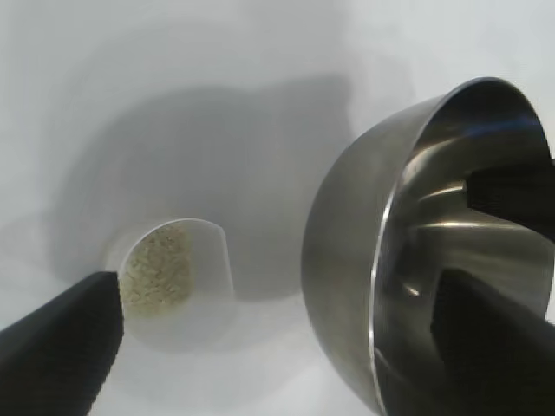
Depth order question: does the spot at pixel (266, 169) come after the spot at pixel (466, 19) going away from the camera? No
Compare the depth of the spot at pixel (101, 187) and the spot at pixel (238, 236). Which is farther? The spot at pixel (238, 236)
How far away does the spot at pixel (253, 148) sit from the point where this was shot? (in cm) 36.4 cm
